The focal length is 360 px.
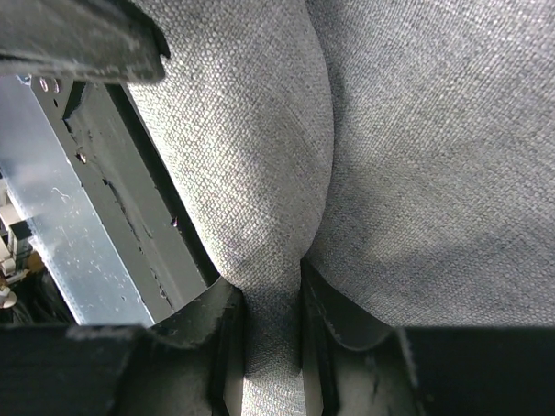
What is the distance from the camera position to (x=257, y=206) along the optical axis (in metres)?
0.101

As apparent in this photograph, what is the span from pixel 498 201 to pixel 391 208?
0.102 ft

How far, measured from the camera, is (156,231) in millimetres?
241

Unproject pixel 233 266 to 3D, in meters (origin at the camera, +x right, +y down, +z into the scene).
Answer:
(-0.013, 0.018, 0.108)

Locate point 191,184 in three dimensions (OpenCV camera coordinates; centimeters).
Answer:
(-2.5, -0.7, 10.3)

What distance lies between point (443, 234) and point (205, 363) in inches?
3.04

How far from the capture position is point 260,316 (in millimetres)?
113

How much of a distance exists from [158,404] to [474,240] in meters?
0.088

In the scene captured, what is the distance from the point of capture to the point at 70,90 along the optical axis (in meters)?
0.228

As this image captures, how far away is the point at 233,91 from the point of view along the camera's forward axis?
0.297ft

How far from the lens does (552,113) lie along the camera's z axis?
76 mm

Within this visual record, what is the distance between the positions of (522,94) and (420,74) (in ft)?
0.077

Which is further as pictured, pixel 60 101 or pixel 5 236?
pixel 5 236

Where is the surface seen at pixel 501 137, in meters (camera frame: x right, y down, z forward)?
(0.053, -0.016, 0.084)

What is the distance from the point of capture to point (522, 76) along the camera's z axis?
7.7 centimetres

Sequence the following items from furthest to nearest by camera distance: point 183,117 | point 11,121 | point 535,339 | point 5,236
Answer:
point 5,236, point 11,121, point 183,117, point 535,339

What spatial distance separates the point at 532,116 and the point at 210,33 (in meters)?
0.076

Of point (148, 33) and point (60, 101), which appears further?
point (60, 101)

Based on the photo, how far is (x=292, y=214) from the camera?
10.8cm

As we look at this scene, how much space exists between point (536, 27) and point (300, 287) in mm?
90

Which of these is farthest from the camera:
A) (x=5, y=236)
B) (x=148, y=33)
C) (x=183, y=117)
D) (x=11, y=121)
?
(x=5, y=236)

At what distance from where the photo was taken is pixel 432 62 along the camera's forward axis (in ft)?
0.290
